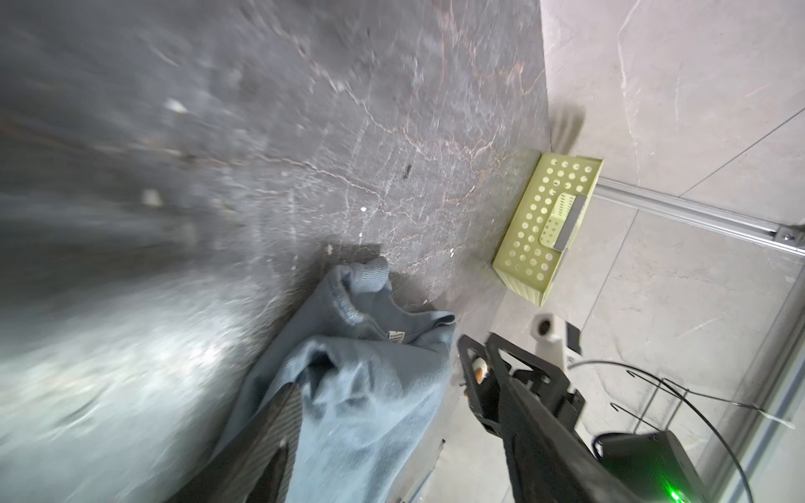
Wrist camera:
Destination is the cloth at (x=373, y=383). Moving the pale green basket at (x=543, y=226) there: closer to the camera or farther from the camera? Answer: closer
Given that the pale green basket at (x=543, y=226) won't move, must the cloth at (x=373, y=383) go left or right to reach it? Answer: right
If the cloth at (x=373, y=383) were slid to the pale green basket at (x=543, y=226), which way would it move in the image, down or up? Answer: up
